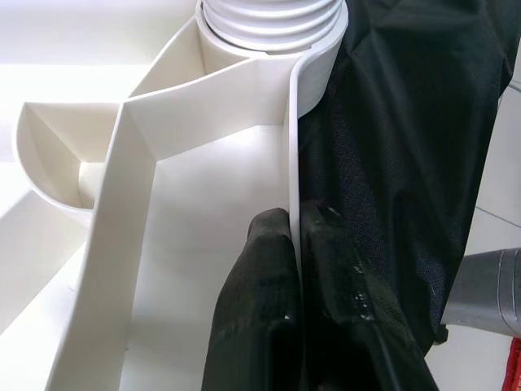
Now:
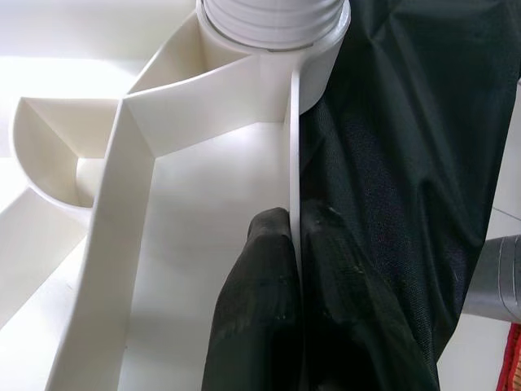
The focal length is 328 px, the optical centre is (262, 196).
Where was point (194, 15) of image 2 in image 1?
[194, 21]
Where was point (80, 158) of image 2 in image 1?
[83, 162]
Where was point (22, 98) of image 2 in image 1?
[25, 104]
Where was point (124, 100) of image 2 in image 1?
[124, 104]
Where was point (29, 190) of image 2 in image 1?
[32, 192]
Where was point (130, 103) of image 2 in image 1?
[131, 107]
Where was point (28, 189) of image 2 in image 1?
[31, 191]
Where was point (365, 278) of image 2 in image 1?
on the gripper
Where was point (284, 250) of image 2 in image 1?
on the gripper
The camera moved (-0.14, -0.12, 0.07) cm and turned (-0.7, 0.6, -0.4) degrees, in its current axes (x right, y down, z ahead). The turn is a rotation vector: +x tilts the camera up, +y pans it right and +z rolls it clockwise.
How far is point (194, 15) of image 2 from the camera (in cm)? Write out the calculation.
In image 1: (194, 21)
Lens distortion: small
Without the rotation = (194, 21) rotated by (0.7, -0.6, 0.4) degrees = (191, 15)
Parallax in x = 191 - 194 = -3 px, too small to triangulate
Estimated depth ≈ 12.3 cm
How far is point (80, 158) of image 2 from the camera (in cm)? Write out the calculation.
In image 1: (83, 162)
Lens distortion: small
Without the rotation = (83, 162) rotated by (0.7, -0.6, 0.4) degrees = (79, 156)
Parallax in y = 156 - 158 = -2 px, too small to triangulate
Estimated depth ≈ 15.5 cm
